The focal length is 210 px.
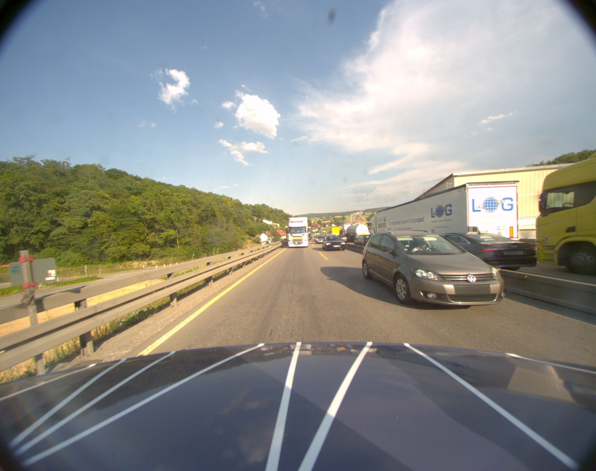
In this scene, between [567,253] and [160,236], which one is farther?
[160,236]

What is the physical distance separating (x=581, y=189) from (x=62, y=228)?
89877mm

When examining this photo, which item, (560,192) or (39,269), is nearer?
(560,192)

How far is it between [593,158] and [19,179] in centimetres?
9701

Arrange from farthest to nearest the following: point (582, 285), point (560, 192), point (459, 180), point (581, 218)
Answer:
1. point (459, 180)
2. point (560, 192)
3. point (581, 218)
4. point (582, 285)

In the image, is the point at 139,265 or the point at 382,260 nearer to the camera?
the point at 382,260

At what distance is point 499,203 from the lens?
10770 millimetres

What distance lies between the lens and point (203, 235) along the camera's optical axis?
7837cm

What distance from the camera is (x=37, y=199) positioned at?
5477cm

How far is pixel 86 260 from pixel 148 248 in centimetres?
1473

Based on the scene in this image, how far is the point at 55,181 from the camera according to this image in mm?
65367

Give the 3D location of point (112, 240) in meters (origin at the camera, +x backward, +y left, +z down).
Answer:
(-57.71, 51.53, 0.68)

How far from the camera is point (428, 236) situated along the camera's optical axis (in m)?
14.3

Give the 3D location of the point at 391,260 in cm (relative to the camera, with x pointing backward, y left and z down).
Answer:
(-511, -225, 56)

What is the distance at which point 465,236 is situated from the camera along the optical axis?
11.0m

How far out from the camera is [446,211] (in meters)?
12.4

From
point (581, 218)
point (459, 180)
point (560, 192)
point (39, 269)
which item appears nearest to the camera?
point (581, 218)

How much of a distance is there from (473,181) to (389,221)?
15.9m

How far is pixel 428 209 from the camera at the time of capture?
14244 millimetres

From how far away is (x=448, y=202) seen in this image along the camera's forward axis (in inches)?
480

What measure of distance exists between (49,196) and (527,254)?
9476 cm

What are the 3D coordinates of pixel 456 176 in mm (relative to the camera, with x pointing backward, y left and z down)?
(-26873, -20215, -7908)

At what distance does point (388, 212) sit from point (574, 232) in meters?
14.4
